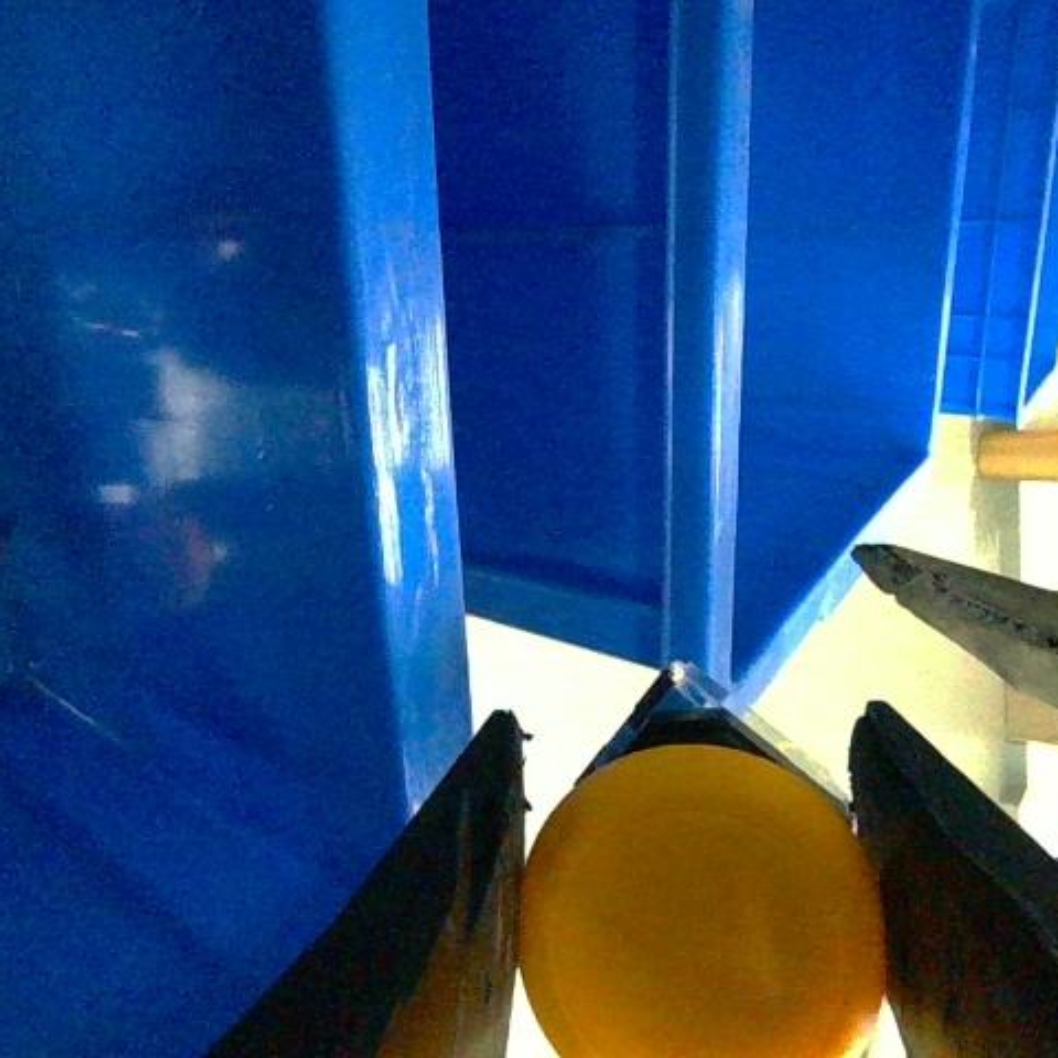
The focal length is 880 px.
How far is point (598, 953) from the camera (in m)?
0.082
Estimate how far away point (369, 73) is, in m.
0.120
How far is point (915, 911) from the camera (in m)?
0.082
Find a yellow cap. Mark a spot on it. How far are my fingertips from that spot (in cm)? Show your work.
Where the fingertips would meet: pixel (673, 727), depth ≈ 10.2 cm
Yellow cap: pixel (697, 926), depth ≈ 8.1 cm
Forward = object depth - fingertip depth = 8.1 - 10.2 = -2.1 cm
Right of the fingertips ≈ 0.1 cm
Down from the fingertips ≈ 1.4 cm
Straight-line distance = √(forward² + right² + down²) = √((-2.1)² + 0.1² + 1.4²) = 2.5 cm
